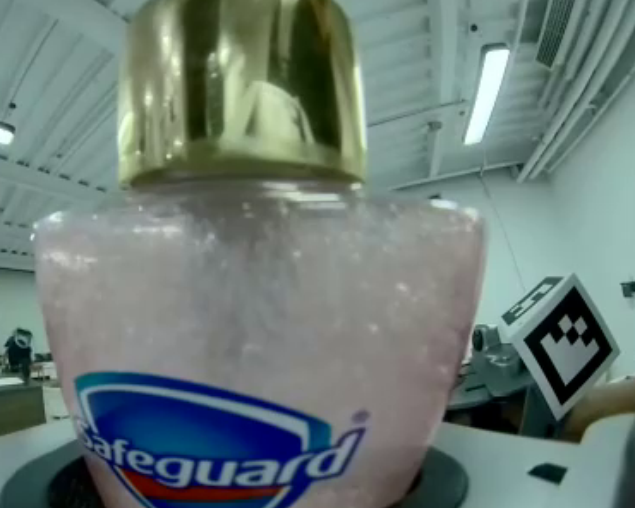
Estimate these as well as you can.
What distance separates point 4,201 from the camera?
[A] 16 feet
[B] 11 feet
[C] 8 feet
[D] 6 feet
[D]
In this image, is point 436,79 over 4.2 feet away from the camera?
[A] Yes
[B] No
[A]
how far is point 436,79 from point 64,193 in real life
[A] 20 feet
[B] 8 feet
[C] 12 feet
[C]
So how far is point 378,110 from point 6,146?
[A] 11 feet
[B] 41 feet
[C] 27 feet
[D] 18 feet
[A]
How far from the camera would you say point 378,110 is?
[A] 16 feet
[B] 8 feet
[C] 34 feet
[B]
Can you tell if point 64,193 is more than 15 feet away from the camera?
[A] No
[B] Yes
[A]
